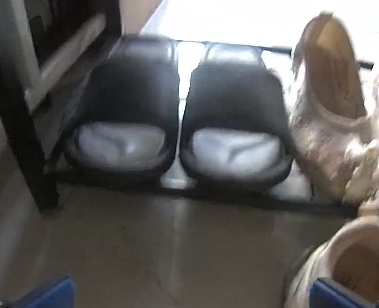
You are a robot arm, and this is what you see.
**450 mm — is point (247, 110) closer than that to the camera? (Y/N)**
Y

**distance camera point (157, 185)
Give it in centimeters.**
32.2 cm

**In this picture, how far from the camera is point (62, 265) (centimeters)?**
31.9 cm

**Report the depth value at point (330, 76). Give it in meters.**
0.373 m

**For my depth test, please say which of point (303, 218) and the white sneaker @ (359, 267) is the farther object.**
point (303, 218)

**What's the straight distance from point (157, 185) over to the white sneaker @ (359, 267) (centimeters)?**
18.4 cm

